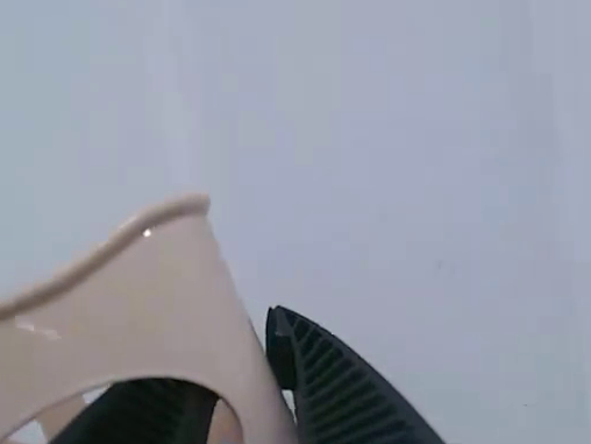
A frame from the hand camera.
The range from the camera to the spot at (214, 13) is 38.4 centimeters.
The straight-line distance between the spot at (524, 9) and the spot at (570, 111) is 8.0 centimeters.
Looking through the camera, the spot at (589, 2) is about 37.5 centimeters away.
The segment joining the spot at (563, 65) and the spot at (524, 5) has a length of 5.2 centimeters.
From the lens, the spot at (563, 65) is about 38.3 centimeters away.
In this image, the depth of the spot at (570, 111) is roughly 38.7 centimeters.
The vector from the spot at (214, 13) to the spot at (589, 2) has a length of 26.7 centimeters.
